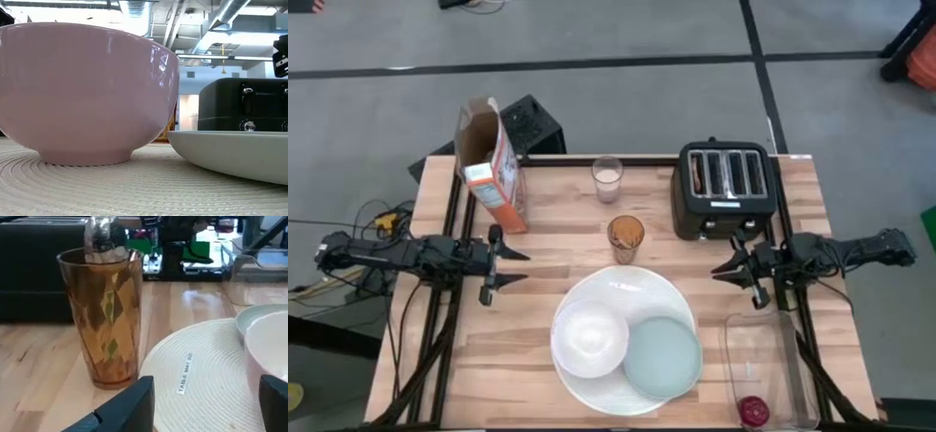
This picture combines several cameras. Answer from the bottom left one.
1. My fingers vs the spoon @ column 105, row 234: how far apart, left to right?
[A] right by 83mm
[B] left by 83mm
[B] left by 83mm
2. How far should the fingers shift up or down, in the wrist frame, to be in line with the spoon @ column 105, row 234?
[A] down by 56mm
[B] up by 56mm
[B] up by 56mm
